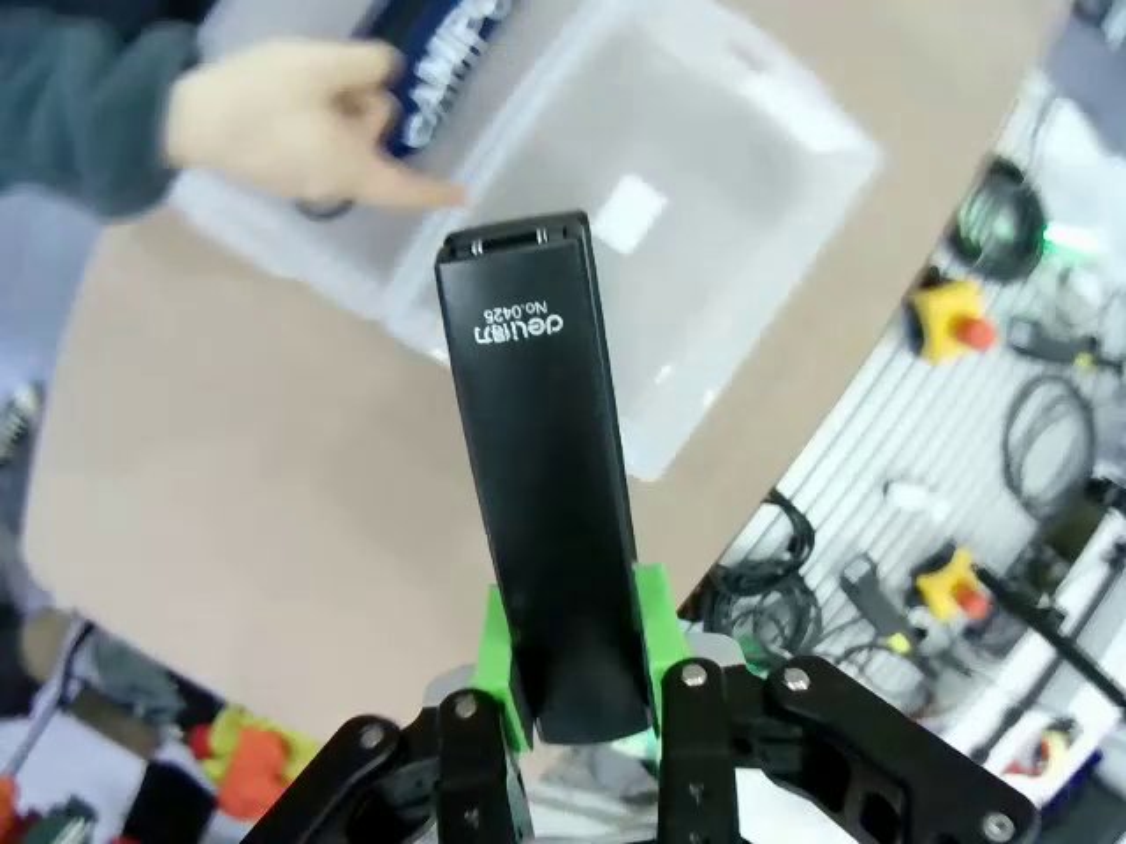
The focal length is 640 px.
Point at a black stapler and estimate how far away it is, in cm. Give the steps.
Location: (548, 477)
Endpoints: (477, 492), (623, 470)
Size in the image = √((623 − 477)² + (492 − 470)²) = 148 px
Actual size ≈ 2.8 cm
Distance from the camera = focal length × actual size / size in the image = 640 × 2.8 / 148 = 12.1 cm
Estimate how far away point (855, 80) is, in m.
0.421
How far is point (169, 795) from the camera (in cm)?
119.6
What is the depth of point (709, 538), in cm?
54.4
